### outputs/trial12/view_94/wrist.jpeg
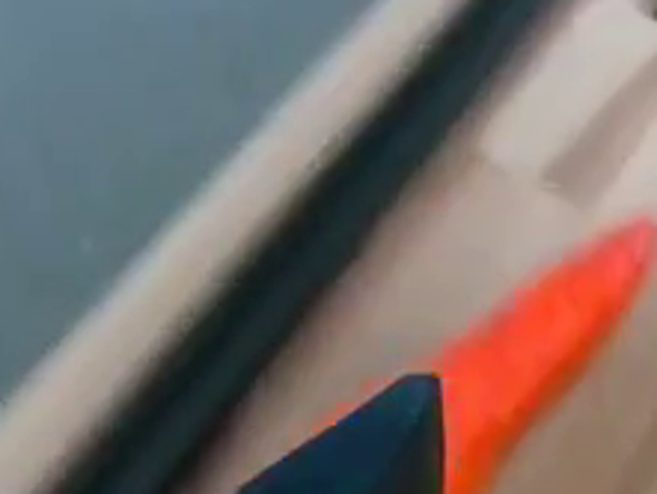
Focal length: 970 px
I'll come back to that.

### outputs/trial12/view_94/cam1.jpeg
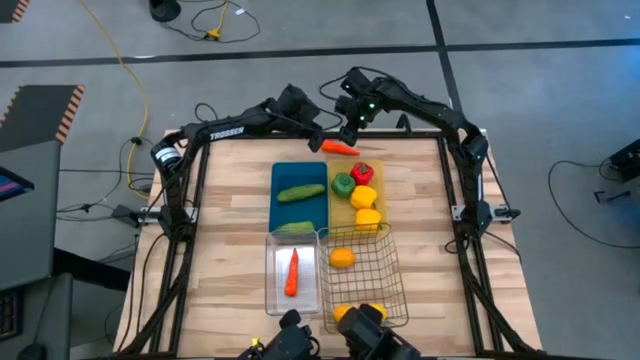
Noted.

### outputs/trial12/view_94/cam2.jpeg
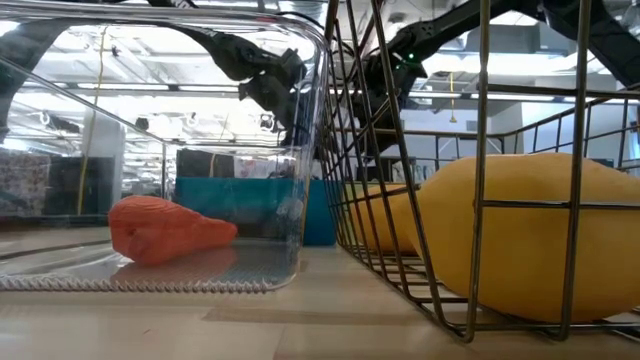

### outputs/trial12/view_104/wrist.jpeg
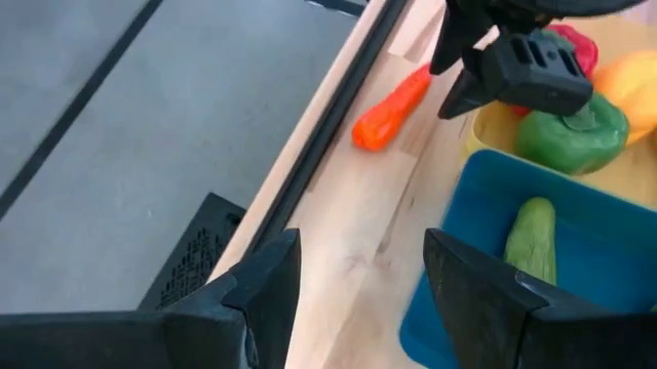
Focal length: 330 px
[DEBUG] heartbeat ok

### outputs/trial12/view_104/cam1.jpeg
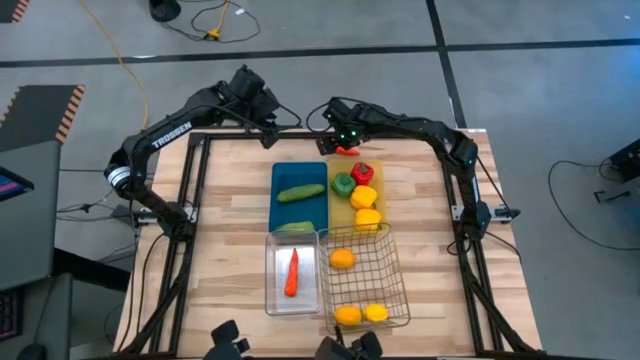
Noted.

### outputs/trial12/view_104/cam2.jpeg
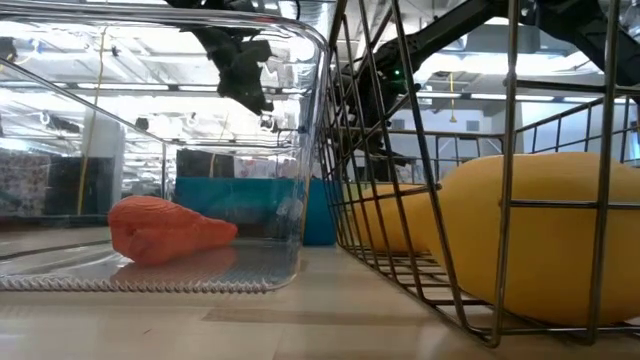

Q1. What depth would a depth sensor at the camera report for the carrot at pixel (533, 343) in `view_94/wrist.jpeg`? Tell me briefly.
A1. The carrot at pixel (533, 343) in `view_94/wrist.jpeg` sits about 0.244 m away.

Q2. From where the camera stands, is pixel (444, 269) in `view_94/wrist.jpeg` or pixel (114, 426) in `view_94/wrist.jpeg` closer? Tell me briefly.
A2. Pixel (114, 426) in `view_94/wrist.jpeg`.

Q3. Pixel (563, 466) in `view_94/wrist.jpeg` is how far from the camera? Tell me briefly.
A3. That's 0.252 m.

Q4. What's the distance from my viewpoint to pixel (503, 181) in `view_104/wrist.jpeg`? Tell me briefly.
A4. That's 0.320 m.

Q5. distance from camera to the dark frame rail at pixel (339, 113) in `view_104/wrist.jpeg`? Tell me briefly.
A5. Roughly 0.374 m.

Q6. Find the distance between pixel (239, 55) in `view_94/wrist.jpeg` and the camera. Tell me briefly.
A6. Somewhere near 1.396 m.

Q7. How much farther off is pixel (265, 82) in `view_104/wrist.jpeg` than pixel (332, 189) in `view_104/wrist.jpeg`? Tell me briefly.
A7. 1.088 m farther.

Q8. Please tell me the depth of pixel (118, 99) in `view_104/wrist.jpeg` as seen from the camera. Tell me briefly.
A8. Somewhere near 1.502 m.

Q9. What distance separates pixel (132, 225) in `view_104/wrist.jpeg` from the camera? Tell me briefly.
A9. Close to 1.288 m.

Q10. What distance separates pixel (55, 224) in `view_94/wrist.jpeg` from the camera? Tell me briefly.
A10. It's 1.251 m away.

